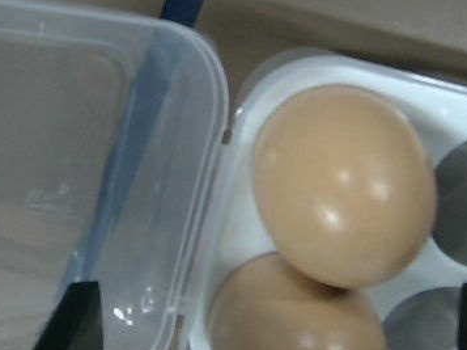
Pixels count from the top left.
### How wide do my fingers need to spread to hold the brown egg at column 345, row 189?
~3.9 cm

